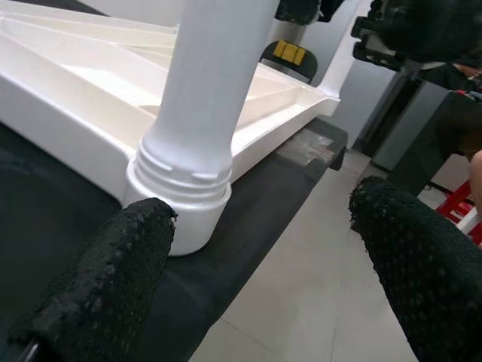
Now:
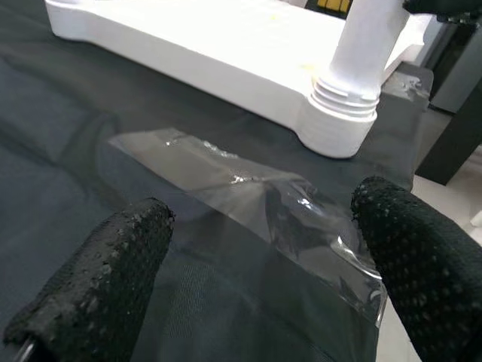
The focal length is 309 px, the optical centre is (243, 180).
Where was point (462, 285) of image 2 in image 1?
on the gripper
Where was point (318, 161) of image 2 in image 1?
hidden
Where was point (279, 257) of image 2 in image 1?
out of view
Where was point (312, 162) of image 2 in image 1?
hidden
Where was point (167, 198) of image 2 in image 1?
out of view
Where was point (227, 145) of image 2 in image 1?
out of view
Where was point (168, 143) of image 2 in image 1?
out of view
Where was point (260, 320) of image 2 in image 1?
out of view
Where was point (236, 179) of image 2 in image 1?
out of view
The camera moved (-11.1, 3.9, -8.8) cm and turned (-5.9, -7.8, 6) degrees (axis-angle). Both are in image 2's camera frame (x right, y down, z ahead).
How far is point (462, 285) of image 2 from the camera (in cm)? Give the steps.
Match in image 1: it moves with the camera, so can't triangulate
Depth by eye ~ 5.9 cm
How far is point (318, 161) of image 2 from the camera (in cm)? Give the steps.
Match in image 1: hidden, so can't triangulate
Depth by eye ~ 27.1 cm
